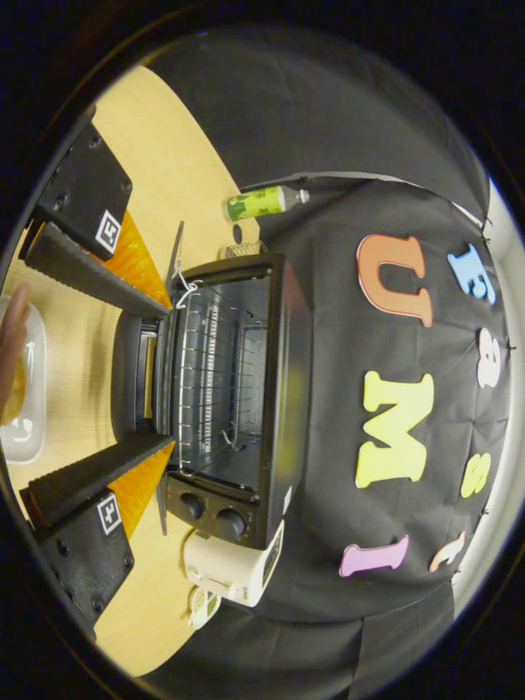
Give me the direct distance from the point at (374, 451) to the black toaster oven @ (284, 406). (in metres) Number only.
0.547
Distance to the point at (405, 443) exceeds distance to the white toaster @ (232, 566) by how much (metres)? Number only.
0.316
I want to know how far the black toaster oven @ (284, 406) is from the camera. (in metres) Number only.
0.239
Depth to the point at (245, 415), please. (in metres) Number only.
0.443
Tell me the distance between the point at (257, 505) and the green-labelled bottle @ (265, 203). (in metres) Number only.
0.527
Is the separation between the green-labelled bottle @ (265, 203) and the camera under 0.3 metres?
no
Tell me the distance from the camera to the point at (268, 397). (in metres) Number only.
0.223
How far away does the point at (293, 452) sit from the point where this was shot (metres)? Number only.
0.305
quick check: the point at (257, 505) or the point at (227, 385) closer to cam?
point at (257, 505)
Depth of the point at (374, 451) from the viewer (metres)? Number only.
0.583
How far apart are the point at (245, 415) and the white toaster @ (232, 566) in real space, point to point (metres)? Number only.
0.283
